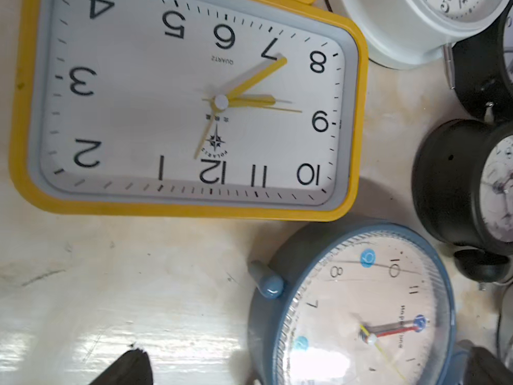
Q1. To crop away whatever lies beyond the yellow rectangular clock near [187, 91], on the side opposite the round blue-grey clock near [354, 345], which edge of the image would you trim, right or left?
[A] left
[B] right
A1. [A]

Q2. Which side of the yellow rectangular clock near [187, 91] is its far side from the gripper, left or right, as the camera sees it?
[A] right
[B] left
A2. [B]

Q3. Turn the image a quarter turn anticlockwise: which of the round blue-grey clock near [354, 345] or the yellow rectangular clock near [187, 91] is then nearer the right-hand edge?
[A] the yellow rectangular clock
[B] the round blue-grey clock
A3. [B]

